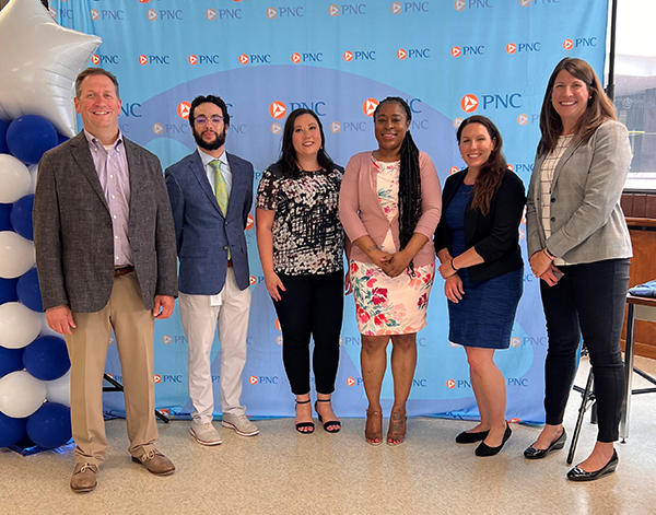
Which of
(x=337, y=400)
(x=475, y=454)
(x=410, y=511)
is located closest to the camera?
(x=410, y=511)

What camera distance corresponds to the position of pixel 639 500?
2.26 m

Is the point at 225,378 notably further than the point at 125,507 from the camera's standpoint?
Yes

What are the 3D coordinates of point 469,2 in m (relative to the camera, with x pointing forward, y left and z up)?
(3.01, -0.76, 1.37)

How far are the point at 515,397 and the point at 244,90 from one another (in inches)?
91.5

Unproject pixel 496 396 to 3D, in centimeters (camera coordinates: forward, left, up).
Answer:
(263, -79, -65)

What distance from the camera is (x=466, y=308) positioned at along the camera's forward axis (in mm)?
2617

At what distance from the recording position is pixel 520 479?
8.00 ft

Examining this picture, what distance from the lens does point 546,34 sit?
9.77 feet

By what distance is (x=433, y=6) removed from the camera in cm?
304

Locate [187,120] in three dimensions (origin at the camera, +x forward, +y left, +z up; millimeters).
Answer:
(3193, 800, 779)

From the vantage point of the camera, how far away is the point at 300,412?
3.00 m

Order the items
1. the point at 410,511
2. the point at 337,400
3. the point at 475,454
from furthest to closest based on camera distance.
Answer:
the point at 337,400 > the point at 475,454 > the point at 410,511

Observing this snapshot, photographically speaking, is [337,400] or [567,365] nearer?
[567,365]

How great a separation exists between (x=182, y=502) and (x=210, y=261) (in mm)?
1080

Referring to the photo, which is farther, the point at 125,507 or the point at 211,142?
the point at 211,142

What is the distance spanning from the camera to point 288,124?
2818mm

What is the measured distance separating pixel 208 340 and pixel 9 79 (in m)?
1.51

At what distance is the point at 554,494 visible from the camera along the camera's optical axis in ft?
7.55

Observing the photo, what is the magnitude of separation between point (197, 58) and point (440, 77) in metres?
1.36

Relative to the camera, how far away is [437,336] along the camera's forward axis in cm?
327

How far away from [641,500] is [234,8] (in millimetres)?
3078

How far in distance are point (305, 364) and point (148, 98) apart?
174cm
